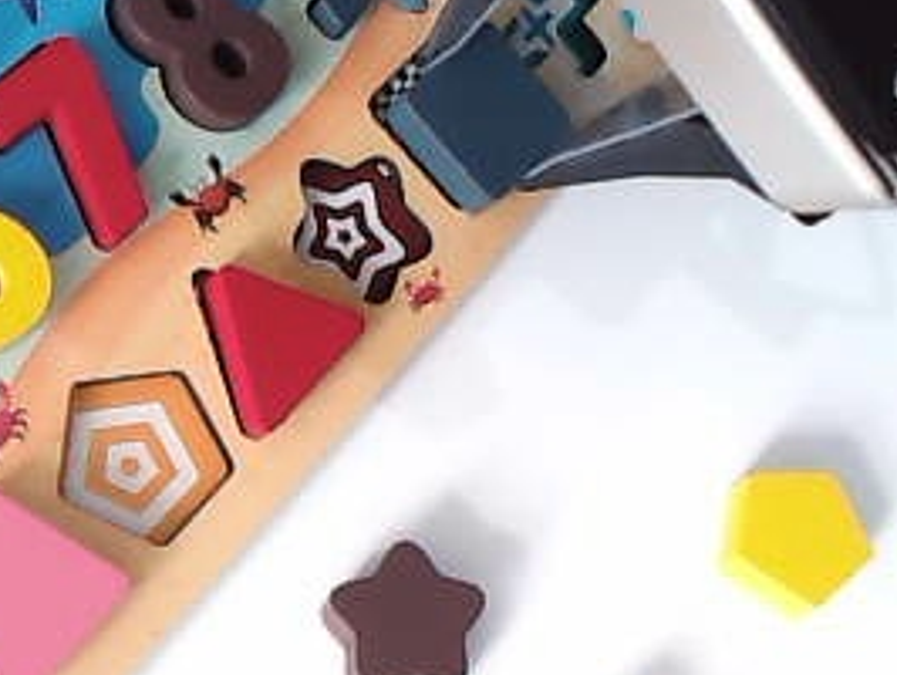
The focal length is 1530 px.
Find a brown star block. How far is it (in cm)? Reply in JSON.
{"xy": [402, 622], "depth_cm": 33.4}
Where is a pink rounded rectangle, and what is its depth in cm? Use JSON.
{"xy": [11, 588], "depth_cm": 30.1}
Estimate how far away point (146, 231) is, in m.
0.331
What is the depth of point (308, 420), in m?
0.345
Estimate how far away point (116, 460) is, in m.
0.321
